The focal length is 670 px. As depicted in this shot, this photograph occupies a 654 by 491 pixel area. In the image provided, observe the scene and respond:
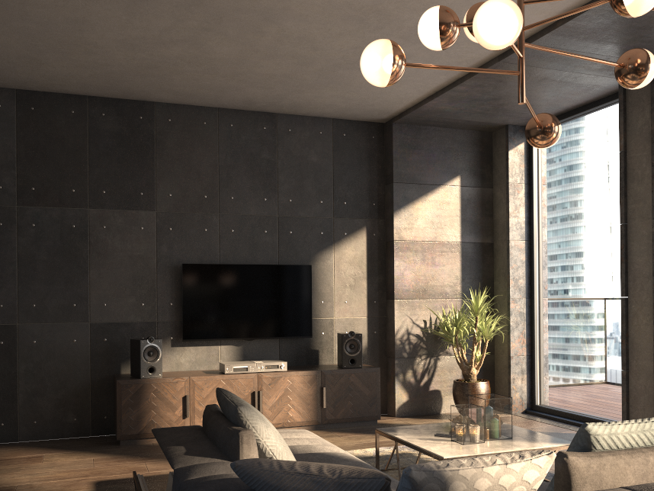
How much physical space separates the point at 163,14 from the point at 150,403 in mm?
3077

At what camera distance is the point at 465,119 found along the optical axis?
6.87 m

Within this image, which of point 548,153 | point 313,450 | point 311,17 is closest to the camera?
point 313,450

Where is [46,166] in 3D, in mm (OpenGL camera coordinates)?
(-2457, 686, -6012)

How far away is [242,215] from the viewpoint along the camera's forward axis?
6576 millimetres

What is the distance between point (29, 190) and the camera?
5944 millimetres

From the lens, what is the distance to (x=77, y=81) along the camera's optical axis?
5816 millimetres

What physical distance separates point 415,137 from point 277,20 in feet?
9.20

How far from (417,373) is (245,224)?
91.1 inches

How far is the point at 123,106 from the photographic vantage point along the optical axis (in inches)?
247

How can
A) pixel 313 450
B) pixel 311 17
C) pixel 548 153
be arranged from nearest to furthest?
pixel 313 450 → pixel 311 17 → pixel 548 153

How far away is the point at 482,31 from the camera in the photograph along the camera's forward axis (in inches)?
103

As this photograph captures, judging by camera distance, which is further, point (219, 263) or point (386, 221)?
point (386, 221)

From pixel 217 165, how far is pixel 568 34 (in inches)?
131

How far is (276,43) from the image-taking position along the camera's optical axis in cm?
500

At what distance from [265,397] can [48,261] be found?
7.39ft

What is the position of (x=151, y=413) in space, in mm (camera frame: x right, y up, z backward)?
(-1488, -1421, -5623)

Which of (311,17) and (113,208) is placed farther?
(113,208)

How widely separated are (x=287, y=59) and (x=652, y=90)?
9.31 ft

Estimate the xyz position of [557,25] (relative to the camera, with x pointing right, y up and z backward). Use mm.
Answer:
(1541, 1464, -4607)

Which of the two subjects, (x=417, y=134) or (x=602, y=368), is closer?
(x=602, y=368)

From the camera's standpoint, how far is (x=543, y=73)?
18.1 ft

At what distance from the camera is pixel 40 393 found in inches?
229
